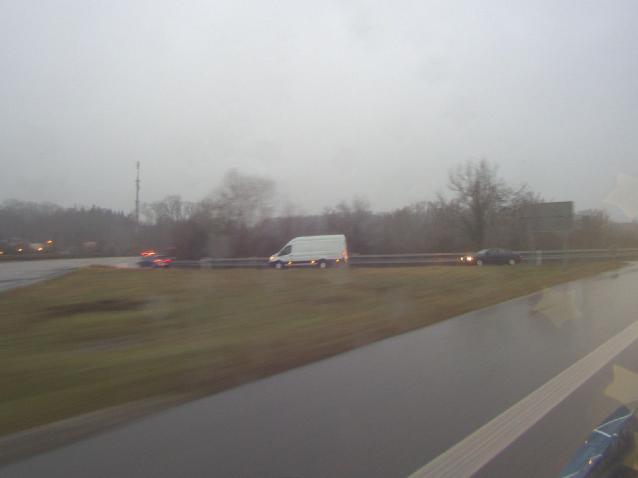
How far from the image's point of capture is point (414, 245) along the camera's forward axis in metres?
39.2

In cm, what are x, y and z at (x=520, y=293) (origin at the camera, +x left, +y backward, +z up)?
(-555, -1146, -145)

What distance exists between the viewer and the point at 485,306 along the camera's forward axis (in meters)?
9.23

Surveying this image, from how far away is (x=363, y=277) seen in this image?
55.9ft

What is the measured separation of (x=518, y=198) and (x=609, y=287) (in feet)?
101

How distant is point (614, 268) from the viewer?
2257 centimetres

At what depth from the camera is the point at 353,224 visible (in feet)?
148

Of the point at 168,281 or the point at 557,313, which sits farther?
the point at 168,281

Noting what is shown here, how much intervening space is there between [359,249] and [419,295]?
92.4 feet

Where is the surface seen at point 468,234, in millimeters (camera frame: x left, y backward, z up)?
(-15297, -42006, 514)

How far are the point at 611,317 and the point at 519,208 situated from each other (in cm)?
3596

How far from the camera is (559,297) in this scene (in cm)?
1048

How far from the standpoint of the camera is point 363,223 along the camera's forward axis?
4542cm

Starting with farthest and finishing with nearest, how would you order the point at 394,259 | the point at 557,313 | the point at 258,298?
1. the point at 394,259
2. the point at 258,298
3. the point at 557,313

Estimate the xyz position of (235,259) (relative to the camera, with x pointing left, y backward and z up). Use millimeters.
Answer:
(9536, -44442, -2285)

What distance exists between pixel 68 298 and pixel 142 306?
4.12m

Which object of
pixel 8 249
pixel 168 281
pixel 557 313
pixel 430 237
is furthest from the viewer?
pixel 8 249

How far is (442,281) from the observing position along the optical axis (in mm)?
14541

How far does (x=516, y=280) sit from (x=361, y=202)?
94.5 ft

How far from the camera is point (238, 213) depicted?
4350 cm

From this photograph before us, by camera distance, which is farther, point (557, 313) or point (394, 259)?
point (394, 259)

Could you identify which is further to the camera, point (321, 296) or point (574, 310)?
point (321, 296)

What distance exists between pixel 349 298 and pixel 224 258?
31.2 metres
